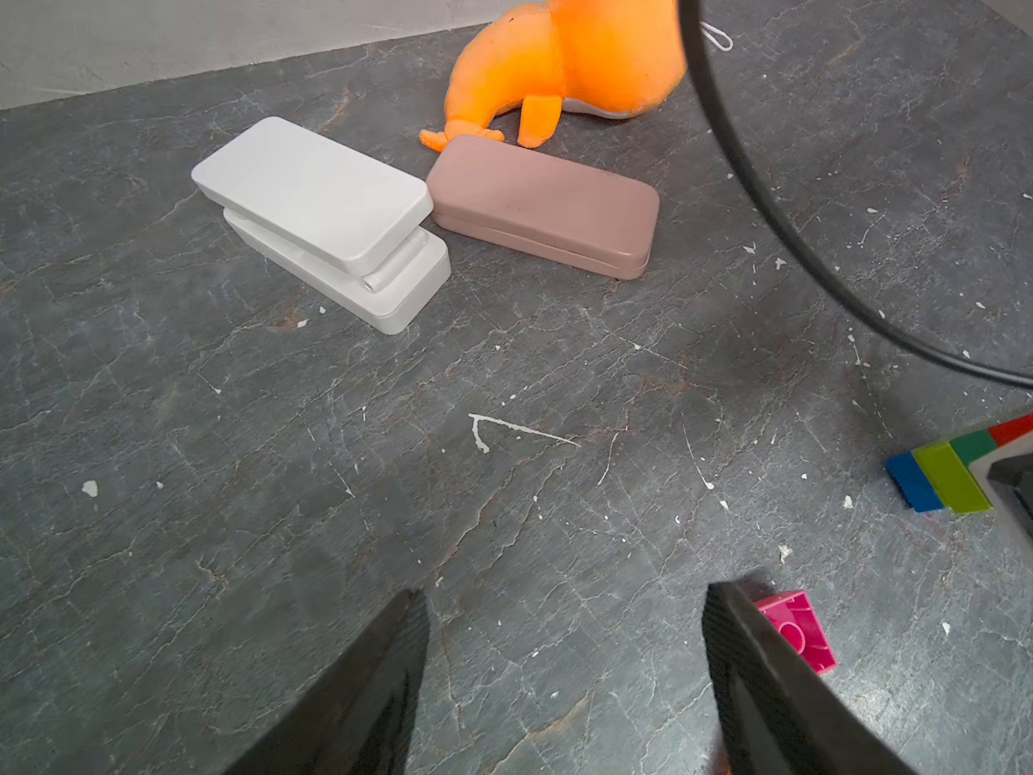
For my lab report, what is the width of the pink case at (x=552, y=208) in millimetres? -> 69 millimeters
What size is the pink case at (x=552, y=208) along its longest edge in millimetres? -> 157 millimeters
